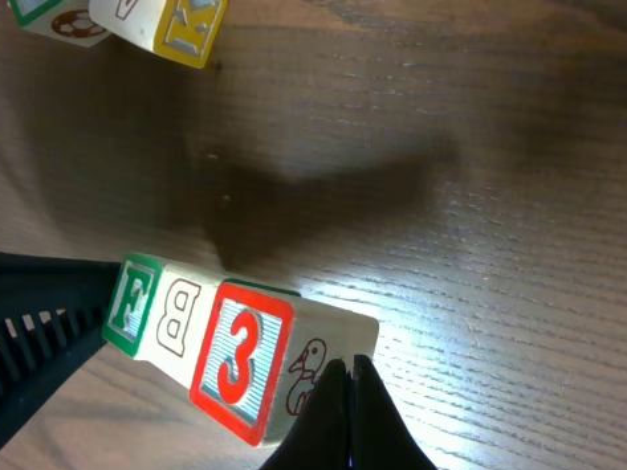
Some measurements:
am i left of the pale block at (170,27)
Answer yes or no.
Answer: no
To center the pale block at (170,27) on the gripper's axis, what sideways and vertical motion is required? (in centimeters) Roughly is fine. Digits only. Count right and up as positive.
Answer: -6, 8
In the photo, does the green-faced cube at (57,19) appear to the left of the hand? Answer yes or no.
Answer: yes
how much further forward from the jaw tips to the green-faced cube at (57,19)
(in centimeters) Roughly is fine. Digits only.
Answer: 11
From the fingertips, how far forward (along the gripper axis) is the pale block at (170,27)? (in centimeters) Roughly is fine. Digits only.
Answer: 9
